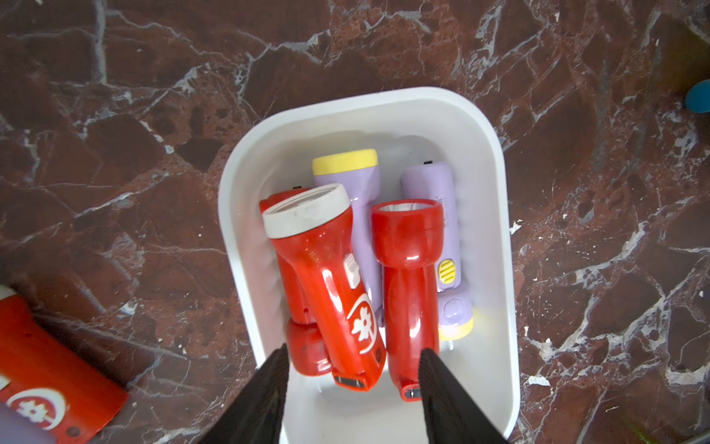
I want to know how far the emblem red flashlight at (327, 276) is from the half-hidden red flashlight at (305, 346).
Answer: Approximately 6.7 cm.
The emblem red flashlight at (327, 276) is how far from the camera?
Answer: Approximately 13.4 cm.
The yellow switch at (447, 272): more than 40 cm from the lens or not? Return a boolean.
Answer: False
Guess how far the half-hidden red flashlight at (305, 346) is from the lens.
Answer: Approximately 17.2 cm.
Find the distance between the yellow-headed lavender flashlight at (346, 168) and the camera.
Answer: Approximately 15.4 cm.
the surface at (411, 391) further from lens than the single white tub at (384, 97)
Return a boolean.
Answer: True
